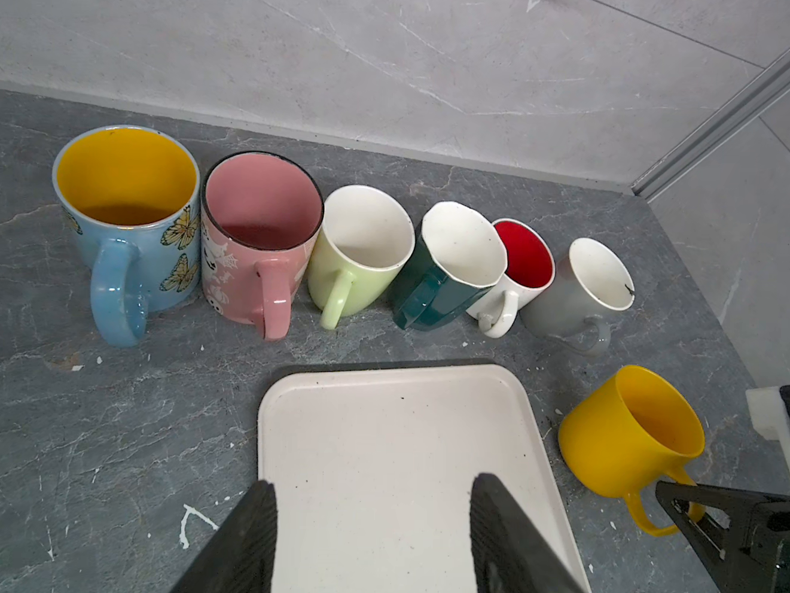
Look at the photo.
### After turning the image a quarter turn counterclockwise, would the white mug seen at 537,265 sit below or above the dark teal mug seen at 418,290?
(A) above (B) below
A

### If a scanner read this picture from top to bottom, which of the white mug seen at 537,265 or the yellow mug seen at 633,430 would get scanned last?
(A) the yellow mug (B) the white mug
A

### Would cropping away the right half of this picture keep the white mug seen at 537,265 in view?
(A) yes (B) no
B

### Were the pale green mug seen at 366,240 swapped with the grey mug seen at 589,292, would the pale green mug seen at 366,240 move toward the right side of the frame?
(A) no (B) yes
B

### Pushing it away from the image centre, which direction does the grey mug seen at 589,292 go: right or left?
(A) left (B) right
B

